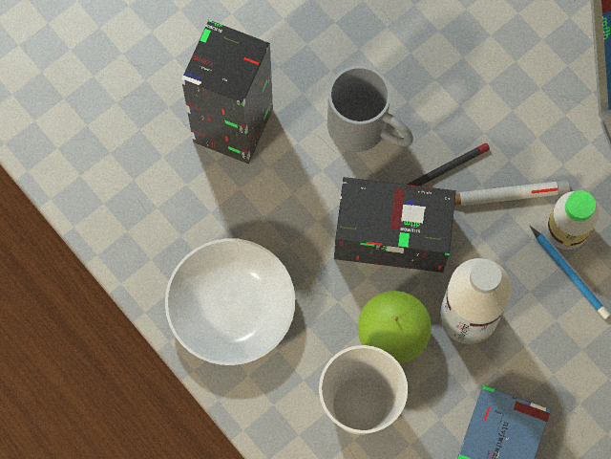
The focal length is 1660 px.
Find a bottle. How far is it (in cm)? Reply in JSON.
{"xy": [474, 300], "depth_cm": 164.3}
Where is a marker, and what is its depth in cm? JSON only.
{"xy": [513, 192], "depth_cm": 180.8}
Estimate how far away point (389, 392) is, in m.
1.74
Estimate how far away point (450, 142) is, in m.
1.84
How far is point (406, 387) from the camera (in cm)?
166.8
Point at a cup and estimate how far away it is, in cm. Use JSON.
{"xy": [363, 389], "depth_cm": 175.8}
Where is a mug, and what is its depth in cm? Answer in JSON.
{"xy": [362, 104], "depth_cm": 184.7}
